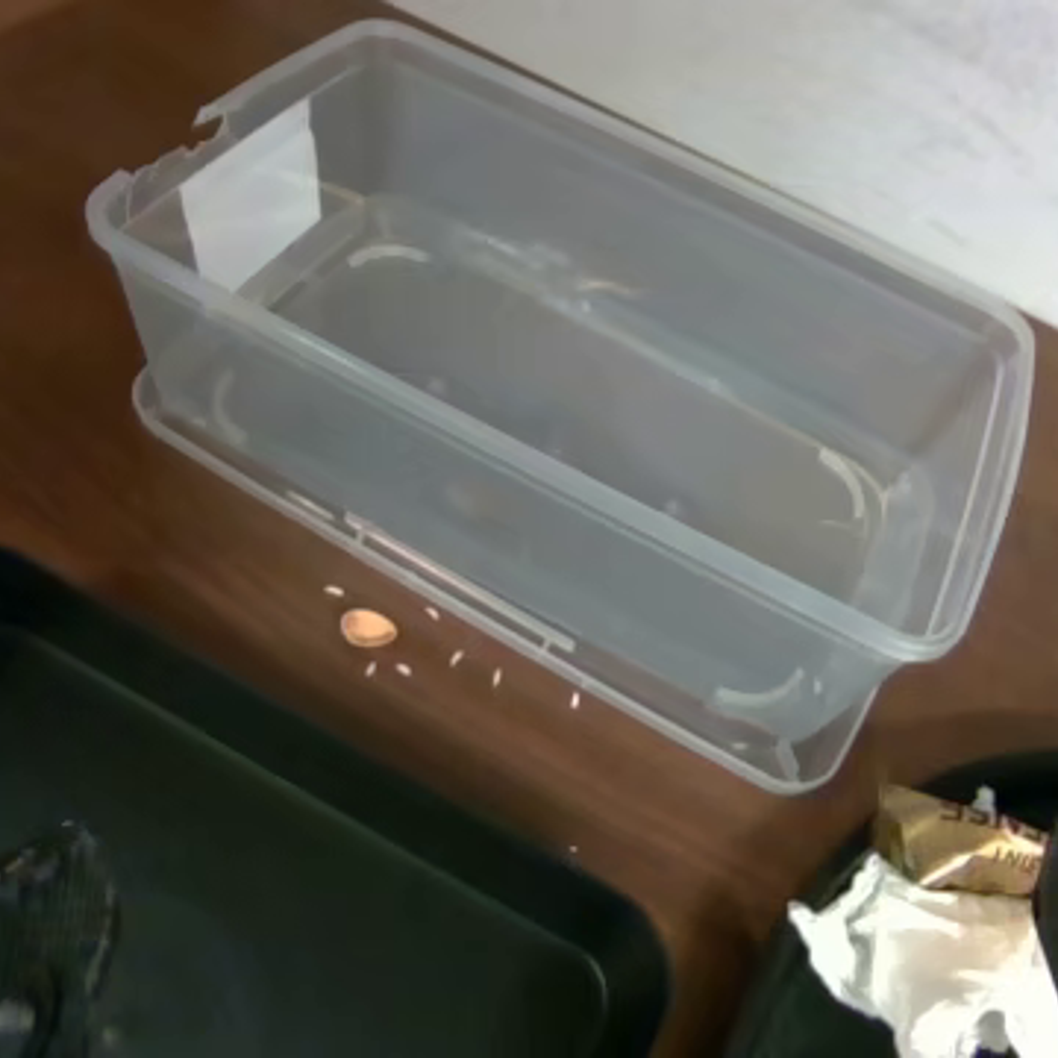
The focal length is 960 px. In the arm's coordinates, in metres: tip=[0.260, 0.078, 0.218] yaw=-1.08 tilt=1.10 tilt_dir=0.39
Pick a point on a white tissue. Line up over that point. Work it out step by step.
White tissue: pixel (924, 956)
Going straight down, the gripper lands: below the image
Offset right in the image ≈ 0.155 m
Offset up in the image ≈ 0.043 m
Image right, in the arm's axes = (cos(yaw), sin(yaw)) = (cos(-1.08), sin(-1.08)) = (0.471, -0.882)
Image up, in the arm's axes = (-sin(yaw), cos(yaw)) = (0.882, 0.471)
Move = offset right × image right + offset up × image up = 0.155 × (0.471, -0.882) + 0.043 × (0.882, 0.471) = (0.111, -0.116) m
New position = tip + move = (0.260, 0.078) + (0.111, -0.116) = (0.371, -0.038) m
Length of the move = √(0.111² + (-0.116)²) = 0.161 m
Already lined up (within 0.02 m)? 0.161 ≥ 0.02, so no
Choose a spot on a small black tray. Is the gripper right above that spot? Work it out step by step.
Small black tray: pixel (351, 924)
Going straight down, the gripper lands: below the image
Offset right in the image ≈ -0.028 m
Offset up in the image ≈ 0.048 m
Image right, in the arm's axes = (cos(yaw), sin(yaw)) = (cos(-1.08), sin(-1.08)) = (0.471, -0.882)
Image up, in the arm's axes = (-sin(yaw), cos(yaw)) = (0.882, 0.471)
Move = offset right × image right + offset up × image up = -0.028 × (0.471, -0.882) + 0.048 × (0.882, 0.471) = (0.029, 0.047) m
New position = tip + move = (0.260, 0.078) + (0.029, 0.047) = (0.289, 0.125) m
Length of the move = √(0.029² + 0.047²) = 0.055 m
Lined up (within 0.02 m)? 0.055 ≥ 0.02, so no
